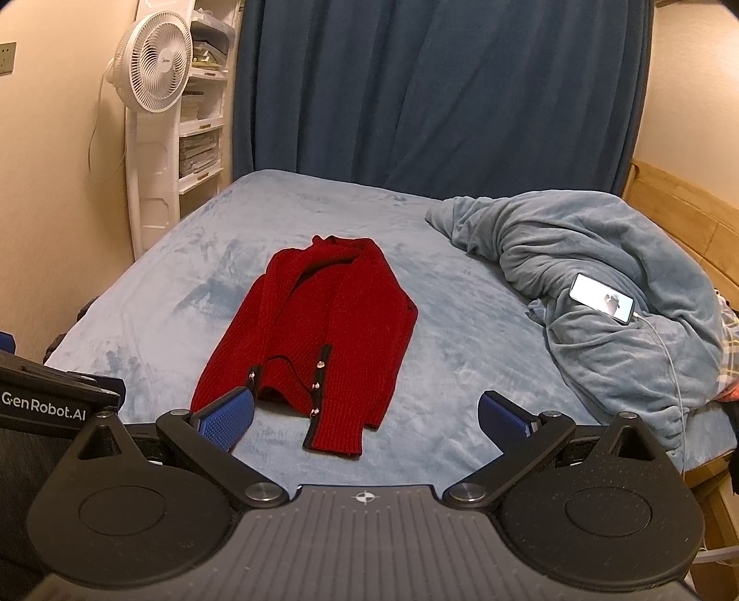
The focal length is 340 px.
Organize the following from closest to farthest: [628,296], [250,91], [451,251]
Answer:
1. [628,296]
2. [451,251]
3. [250,91]

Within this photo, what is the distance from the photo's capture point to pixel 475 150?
57.12 inches

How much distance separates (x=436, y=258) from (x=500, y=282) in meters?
0.200

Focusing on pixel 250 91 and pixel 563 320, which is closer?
pixel 563 320

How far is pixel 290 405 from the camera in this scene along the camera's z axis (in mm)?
464

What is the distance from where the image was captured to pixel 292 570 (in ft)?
0.125

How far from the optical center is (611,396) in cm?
49.1

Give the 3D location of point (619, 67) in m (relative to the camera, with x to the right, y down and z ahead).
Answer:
(1.301, -1.279, 1.120)

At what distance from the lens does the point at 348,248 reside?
0.896 m

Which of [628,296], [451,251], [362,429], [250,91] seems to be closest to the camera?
[362,429]

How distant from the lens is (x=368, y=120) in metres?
1.445

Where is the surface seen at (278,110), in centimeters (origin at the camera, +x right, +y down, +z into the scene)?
(-44.6, -92.9, 137.8)

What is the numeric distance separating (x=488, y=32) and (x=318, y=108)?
0.893m

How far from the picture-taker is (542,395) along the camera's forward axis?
552 millimetres

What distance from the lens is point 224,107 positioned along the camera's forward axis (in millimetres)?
1353

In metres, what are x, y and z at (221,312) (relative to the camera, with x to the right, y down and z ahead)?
(-0.277, 0.005, 0.587)

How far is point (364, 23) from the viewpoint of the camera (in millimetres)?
1157

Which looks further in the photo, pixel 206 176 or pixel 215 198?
pixel 206 176

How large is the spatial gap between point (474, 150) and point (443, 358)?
1.244 meters

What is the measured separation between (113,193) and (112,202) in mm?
36

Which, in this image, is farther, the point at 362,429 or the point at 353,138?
the point at 353,138

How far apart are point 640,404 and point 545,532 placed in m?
0.608

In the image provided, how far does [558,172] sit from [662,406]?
1.384 metres
